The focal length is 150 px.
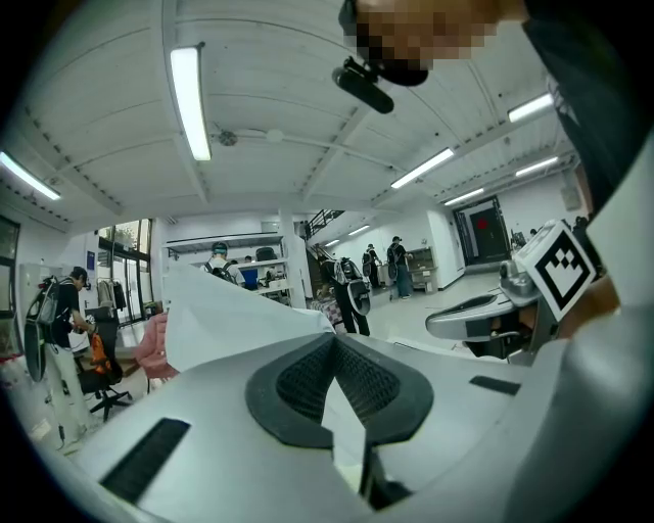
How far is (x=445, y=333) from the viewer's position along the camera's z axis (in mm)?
143

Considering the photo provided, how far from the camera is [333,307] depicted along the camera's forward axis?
2107mm

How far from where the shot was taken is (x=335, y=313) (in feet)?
6.909

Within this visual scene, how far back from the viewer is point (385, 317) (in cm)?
288.4

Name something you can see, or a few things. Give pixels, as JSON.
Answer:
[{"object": "sheet", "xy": [220, 316]}]

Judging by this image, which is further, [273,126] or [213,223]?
[213,223]

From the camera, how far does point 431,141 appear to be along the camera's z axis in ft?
5.956

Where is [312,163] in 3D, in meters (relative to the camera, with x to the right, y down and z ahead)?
(-0.286, -1.525, 2.208)

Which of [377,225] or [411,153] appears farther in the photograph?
[377,225]

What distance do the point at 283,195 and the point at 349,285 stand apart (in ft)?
7.367

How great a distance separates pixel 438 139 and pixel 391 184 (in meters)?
1.103

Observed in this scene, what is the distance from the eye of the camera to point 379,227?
4.723 metres

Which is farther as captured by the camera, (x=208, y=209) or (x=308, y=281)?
(x=308, y=281)

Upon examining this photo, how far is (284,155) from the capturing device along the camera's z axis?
1.913 metres

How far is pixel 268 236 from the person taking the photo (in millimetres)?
2253

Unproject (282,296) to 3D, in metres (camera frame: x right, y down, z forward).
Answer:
(-1.309, 1.006, 4.087)

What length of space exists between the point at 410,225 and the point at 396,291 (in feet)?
6.532

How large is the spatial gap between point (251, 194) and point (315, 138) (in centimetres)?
163.6
